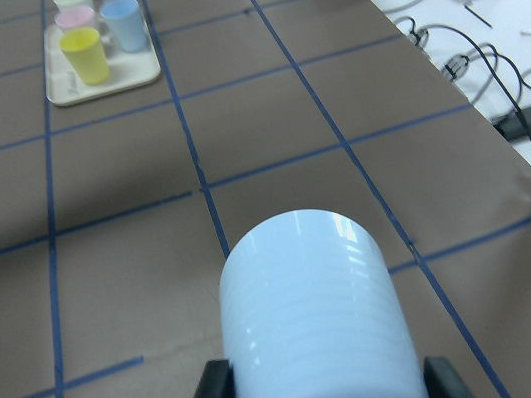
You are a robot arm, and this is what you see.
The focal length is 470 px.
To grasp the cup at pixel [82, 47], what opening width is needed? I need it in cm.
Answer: ~6.6 centimeters
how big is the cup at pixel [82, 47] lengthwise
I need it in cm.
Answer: ~10.7 centimeters
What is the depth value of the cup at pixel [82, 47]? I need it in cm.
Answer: ~86.0 centimeters
